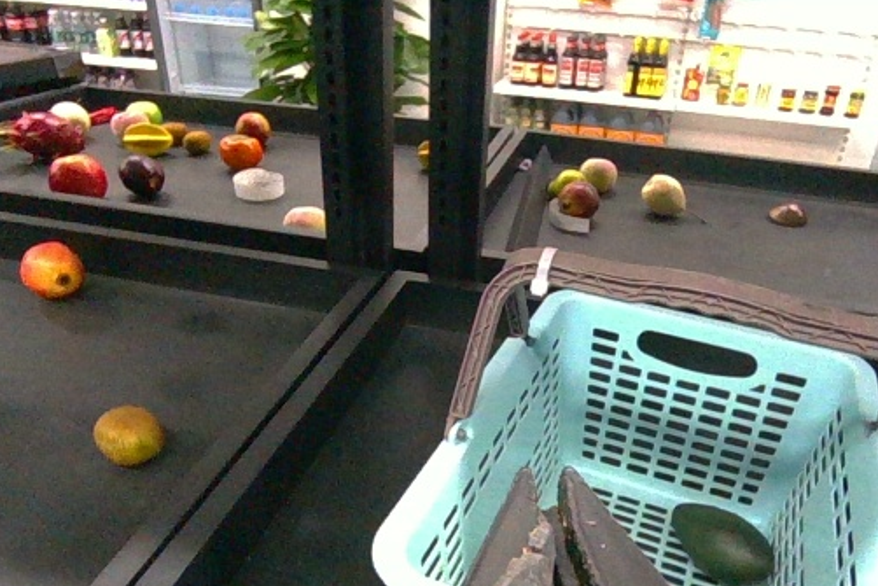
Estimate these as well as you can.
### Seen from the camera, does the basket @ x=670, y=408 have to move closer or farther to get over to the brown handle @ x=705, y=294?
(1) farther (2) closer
(2)

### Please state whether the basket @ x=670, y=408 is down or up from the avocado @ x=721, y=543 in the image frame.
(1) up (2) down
(1)

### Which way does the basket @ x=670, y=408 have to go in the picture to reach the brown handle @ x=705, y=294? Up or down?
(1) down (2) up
(2)

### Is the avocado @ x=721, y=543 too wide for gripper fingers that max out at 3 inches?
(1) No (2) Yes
(1)

